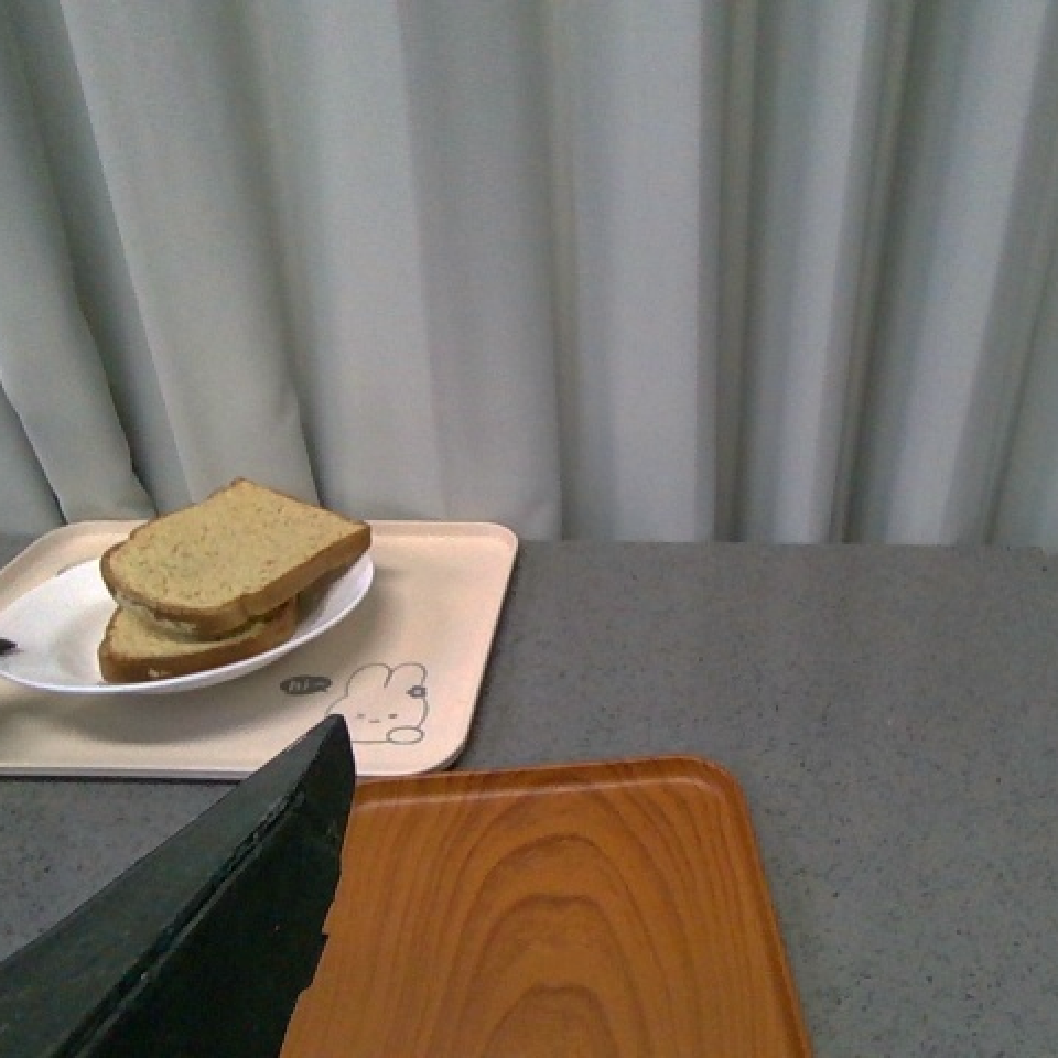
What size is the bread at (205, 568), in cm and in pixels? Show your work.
Real span ≈ 12.9 cm
Endpoints: (126, 609), (325, 509)
Span in the image = sqrt((325 - 126)^2 + (609 - 509)^2) = 223 px
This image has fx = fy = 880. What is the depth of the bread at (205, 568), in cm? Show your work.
Depth = focal length * real span / span in the image = 880 * 12.9 / 223 = 50.9 cm
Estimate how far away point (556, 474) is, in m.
0.685
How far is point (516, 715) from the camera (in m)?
0.527
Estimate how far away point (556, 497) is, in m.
0.695
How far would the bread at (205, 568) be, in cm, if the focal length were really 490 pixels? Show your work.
Depth = focal length * real span / span in the image = 490 * 12.9 / 223 = 28.3 cm
